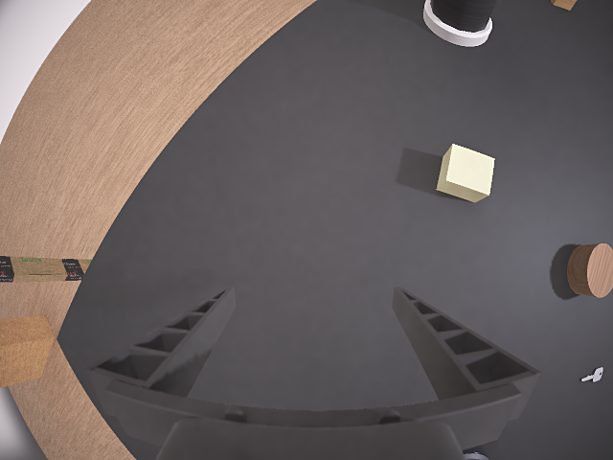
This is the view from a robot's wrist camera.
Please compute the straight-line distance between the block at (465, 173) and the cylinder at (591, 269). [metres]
About 0.17 m

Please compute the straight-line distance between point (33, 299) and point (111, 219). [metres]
About 1.42 m

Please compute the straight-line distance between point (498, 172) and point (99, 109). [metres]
About 2.27 m

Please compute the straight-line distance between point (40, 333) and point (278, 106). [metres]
About 2.41 m

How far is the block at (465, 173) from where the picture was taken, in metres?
About 0.21 m

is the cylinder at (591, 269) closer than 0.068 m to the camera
No

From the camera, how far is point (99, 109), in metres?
About 1.50 m

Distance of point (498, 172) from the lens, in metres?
About 0.23 m

